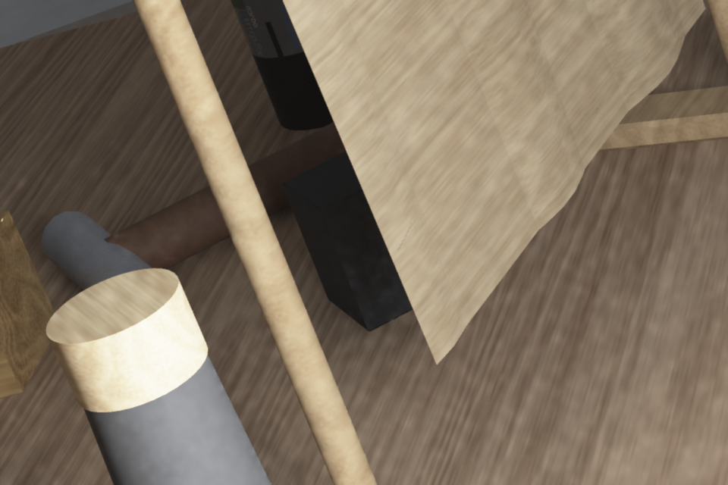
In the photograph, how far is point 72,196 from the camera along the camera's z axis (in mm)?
1303

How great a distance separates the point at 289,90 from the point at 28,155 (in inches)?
7.29

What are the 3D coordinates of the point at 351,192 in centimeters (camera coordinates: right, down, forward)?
(-0.5, -2.0, 103.0)

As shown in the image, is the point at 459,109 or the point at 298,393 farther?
the point at 459,109

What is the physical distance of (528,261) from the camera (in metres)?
1.05

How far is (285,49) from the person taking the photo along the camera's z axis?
1252 millimetres

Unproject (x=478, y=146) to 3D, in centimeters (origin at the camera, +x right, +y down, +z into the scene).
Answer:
(3.8, -3.2, 87.8)

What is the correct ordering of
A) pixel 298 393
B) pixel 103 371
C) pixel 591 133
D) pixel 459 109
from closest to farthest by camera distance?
pixel 103 371 < pixel 298 393 < pixel 459 109 < pixel 591 133

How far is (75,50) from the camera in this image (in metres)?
1.52

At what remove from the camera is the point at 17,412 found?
1.10 m

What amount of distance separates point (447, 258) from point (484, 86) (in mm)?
67

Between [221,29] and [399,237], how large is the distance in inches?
25.35

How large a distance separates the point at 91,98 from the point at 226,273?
30.7 cm

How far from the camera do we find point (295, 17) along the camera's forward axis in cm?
79.6

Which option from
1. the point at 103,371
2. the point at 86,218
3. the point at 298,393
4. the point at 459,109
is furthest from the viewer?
the point at 86,218

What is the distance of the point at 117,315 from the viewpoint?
0.55 m

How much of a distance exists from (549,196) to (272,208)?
29.1 centimetres

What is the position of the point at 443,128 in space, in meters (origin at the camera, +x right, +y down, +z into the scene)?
(0.026, -0.037, 0.860)

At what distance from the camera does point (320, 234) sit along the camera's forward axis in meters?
1.04

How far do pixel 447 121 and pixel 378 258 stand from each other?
0.18m

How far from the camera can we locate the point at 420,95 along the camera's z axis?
85.1cm

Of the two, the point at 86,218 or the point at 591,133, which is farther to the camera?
the point at 86,218
